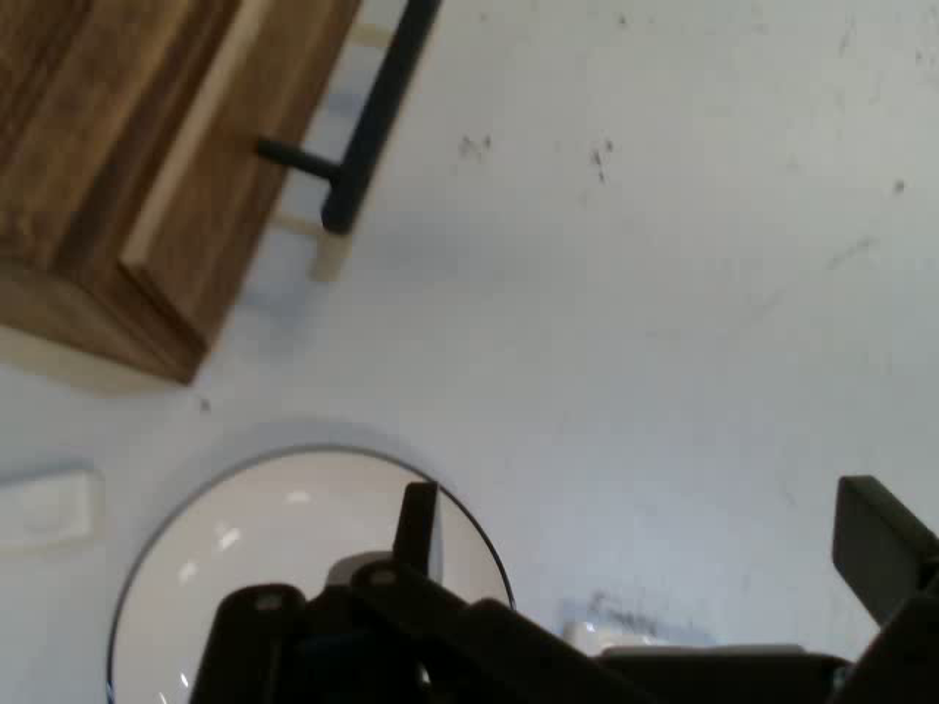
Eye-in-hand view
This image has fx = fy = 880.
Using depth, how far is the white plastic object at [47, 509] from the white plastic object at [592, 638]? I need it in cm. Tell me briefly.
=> It's about 27.4cm.
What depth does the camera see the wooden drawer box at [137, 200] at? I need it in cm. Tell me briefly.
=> The wooden drawer box at [137, 200] sits about 35.9cm away.
